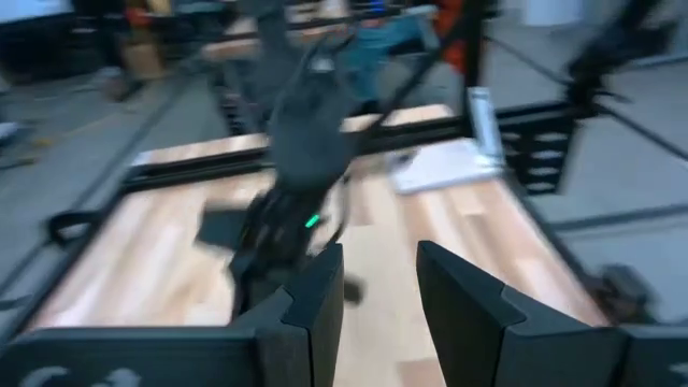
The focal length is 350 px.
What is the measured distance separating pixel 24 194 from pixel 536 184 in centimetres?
337.8

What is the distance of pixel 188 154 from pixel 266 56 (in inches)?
22.24

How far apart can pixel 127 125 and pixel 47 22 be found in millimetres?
1787

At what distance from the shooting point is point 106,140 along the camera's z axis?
316.3 centimetres

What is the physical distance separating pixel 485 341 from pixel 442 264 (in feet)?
0.080

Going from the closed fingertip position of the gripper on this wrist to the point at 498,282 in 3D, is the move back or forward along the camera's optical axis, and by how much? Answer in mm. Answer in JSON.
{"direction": "back", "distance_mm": 33}

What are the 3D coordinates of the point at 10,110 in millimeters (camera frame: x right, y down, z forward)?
(-3674, -942, 3758)

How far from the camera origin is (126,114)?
3641 millimetres

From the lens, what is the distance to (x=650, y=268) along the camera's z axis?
137.7cm

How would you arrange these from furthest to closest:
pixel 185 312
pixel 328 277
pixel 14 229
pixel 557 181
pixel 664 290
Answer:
pixel 14 229 > pixel 664 290 > pixel 557 181 > pixel 185 312 > pixel 328 277

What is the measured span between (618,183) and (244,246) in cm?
211.9

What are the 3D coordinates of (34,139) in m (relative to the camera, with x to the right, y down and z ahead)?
(-3.107, -0.571, 3.423)

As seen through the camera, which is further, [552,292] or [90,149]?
[90,149]

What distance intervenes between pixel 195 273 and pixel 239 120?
6.714 feet

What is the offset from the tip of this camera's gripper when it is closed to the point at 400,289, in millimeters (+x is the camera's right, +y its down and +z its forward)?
(59, 102, 343)

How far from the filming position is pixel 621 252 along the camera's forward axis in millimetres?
1456

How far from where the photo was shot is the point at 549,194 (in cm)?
81.6

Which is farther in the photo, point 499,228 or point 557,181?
point 557,181

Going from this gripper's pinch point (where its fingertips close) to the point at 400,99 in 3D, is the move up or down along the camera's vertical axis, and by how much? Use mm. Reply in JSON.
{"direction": "up", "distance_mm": 212}

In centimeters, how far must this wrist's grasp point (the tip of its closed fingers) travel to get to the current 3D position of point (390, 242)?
42.0

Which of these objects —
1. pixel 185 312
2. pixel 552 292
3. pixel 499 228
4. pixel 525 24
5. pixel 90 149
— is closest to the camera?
pixel 552 292

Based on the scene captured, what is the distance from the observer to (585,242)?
152.4 centimetres

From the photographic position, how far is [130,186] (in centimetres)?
73.7

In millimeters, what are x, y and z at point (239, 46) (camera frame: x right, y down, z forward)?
(-557, -770, 1780)

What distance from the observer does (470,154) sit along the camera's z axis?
0.664 metres

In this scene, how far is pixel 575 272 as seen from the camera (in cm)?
43.3

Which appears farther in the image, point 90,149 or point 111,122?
point 111,122
